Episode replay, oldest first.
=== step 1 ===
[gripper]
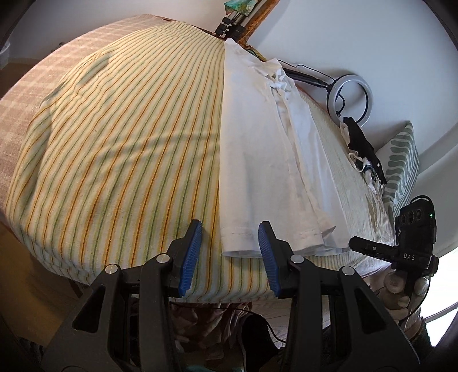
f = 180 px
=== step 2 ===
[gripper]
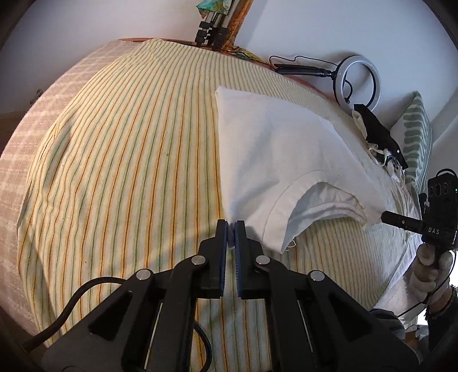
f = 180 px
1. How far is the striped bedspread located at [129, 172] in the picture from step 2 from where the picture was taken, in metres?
~0.132 metres
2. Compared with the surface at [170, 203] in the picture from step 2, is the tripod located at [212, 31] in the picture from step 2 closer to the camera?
no
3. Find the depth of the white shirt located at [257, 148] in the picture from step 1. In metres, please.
~0.191 metres
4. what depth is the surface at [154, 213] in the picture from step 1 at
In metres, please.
~0.113 metres
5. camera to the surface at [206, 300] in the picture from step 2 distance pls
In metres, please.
~0.102 metres
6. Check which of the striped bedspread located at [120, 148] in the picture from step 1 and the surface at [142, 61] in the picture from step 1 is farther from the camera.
the surface at [142, 61] in the picture from step 1
